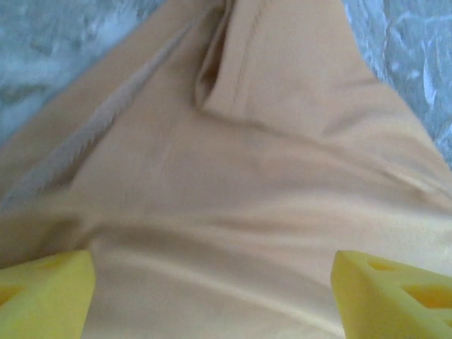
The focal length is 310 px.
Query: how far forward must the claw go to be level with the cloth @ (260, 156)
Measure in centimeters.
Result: I'd say 5.1 cm.
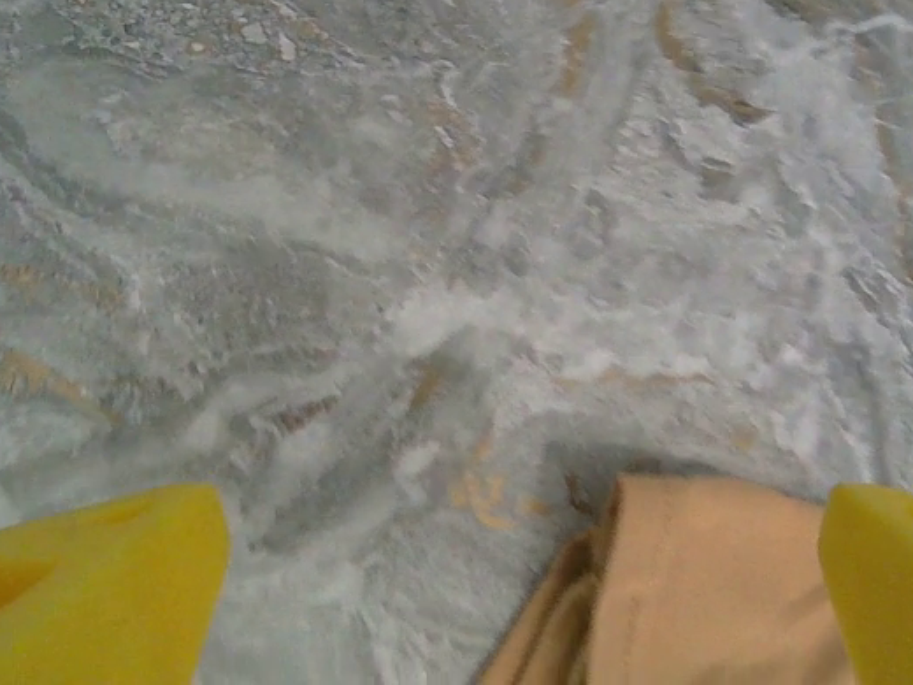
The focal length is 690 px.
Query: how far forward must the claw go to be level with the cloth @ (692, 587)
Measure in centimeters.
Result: I'd say 5.8 cm.
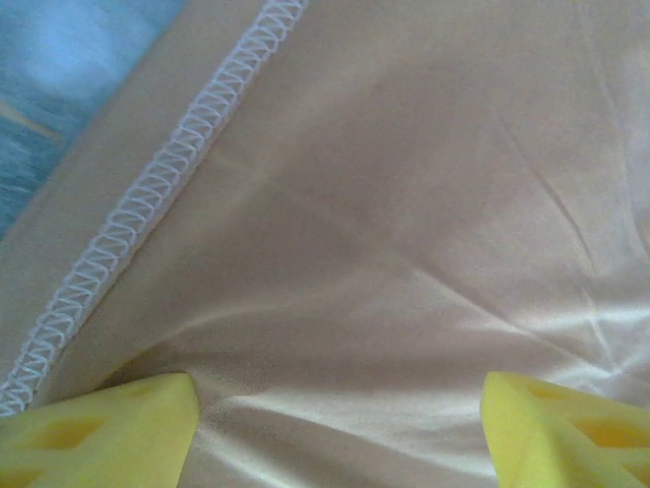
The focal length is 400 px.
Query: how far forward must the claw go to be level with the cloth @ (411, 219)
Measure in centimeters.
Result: I'd say 3.5 cm.
